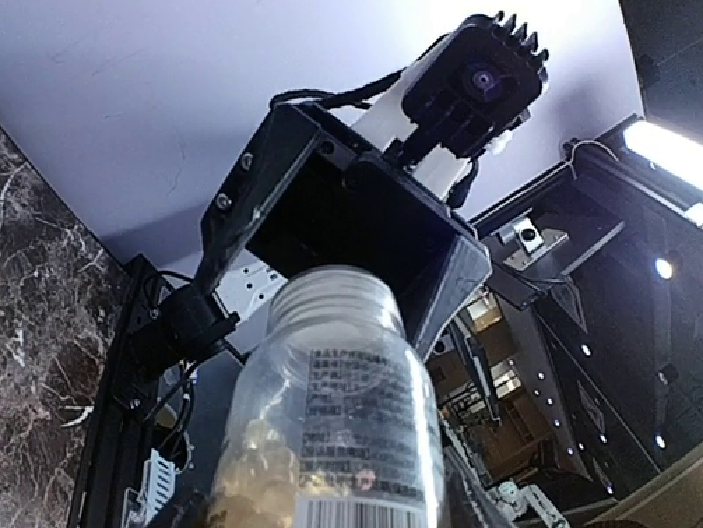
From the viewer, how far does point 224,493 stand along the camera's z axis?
0.081m

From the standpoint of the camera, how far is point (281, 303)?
0.133 metres

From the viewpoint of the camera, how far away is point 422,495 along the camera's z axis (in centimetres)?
7.9

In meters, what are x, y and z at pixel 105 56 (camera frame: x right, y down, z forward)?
(-0.340, -0.291, 0.564)

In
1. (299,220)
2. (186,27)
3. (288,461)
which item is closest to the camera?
(288,461)

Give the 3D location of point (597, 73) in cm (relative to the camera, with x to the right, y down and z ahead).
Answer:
(44.2, -33.2, 73.0)

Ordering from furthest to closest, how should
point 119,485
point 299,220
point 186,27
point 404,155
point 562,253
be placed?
1. point 562,253
2. point 186,27
3. point 119,485
4. point 404,155
5. point 299,220

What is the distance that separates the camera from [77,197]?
0.652 m

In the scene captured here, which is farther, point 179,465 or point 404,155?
point 179,465

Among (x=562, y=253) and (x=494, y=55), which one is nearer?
(x=494, y=55)

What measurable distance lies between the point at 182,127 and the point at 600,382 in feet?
18.890

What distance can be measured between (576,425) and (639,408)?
4.333 ft

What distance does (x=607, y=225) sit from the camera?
700 millimetres

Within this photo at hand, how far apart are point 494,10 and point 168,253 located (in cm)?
64.7

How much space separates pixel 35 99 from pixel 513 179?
2.582 feet

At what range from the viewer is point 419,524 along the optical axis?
0.240ft

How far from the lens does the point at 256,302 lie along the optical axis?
54.1 centimetres

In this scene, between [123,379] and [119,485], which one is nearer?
[119,485]

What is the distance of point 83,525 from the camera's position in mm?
335

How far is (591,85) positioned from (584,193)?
0.193 metres

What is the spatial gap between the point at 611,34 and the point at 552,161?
26.1cm

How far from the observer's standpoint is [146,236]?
717 millimetres

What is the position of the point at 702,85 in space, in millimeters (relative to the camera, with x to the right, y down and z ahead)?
(2359, -1151, 2456)
